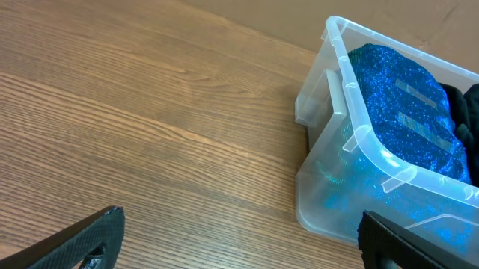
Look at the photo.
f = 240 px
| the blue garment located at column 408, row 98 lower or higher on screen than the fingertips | Higher |
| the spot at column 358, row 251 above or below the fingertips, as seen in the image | Below |
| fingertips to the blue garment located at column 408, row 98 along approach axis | 18cm |
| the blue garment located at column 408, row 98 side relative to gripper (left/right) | Right |
